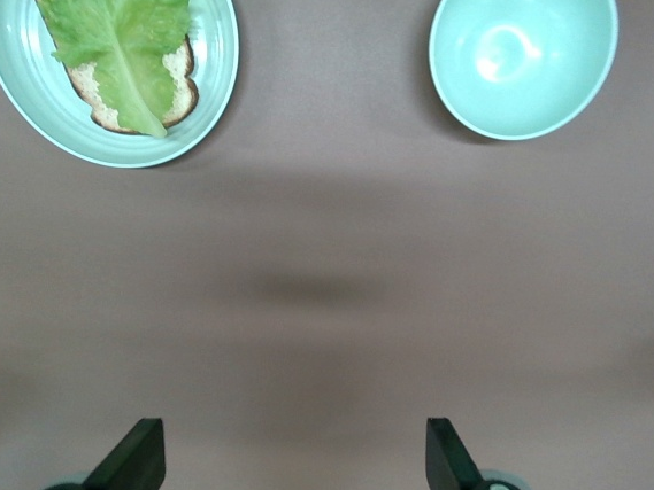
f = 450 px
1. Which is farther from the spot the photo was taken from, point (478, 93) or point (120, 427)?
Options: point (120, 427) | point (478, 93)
point (120, 427)
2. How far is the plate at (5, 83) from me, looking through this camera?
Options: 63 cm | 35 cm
35 cm
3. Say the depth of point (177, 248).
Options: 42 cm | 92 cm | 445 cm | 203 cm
42 cm
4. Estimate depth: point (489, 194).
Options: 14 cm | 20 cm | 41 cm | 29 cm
41 cm
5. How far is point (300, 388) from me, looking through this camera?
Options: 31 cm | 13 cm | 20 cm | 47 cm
47 cm
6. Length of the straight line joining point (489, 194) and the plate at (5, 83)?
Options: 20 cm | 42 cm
42 cm
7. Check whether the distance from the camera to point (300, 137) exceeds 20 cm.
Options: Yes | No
Yes
